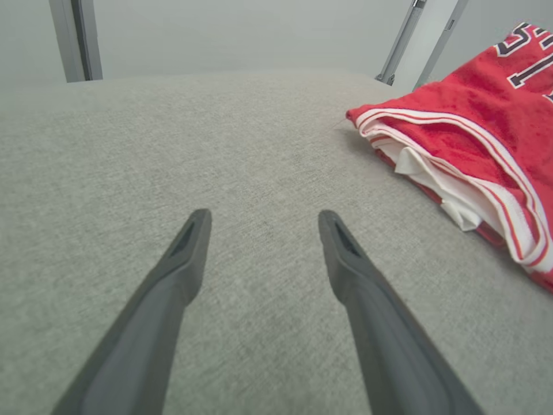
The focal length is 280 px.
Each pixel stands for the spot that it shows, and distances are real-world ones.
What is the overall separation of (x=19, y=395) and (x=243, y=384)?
70 mm

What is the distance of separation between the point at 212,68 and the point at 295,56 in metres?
0.266

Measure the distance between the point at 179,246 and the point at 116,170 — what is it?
0.335 feet

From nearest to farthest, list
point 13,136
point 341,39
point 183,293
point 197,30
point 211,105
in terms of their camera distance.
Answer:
point 183,293 < point 13,136 < point 211,105 < point 197,30 < point 341,39

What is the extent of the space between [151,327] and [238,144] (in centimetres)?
16.2

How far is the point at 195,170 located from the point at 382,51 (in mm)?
1105

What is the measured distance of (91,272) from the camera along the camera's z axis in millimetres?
116

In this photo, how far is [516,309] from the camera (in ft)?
0.536

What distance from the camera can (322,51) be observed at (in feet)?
2.760

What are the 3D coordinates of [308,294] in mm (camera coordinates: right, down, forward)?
(15, 40, 133)

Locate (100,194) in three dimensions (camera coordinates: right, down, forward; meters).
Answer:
(-0.092, -0.007, 0.146)

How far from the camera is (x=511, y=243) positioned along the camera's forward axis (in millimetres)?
179

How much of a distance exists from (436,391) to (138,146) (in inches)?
7.51

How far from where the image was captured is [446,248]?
0.592 feet

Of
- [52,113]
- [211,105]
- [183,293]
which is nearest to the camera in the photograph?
[183,293]

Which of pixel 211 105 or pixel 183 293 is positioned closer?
pixel 183 293

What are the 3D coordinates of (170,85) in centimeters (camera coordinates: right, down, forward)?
(-9.9, -11.4, 25.9)

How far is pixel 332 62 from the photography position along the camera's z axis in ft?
2.936

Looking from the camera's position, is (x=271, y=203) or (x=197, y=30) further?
(x=197, y=30)

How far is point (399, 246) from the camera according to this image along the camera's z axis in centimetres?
17.0

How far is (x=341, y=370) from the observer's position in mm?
114

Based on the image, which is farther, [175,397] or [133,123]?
[133,123]

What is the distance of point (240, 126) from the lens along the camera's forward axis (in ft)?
0.754
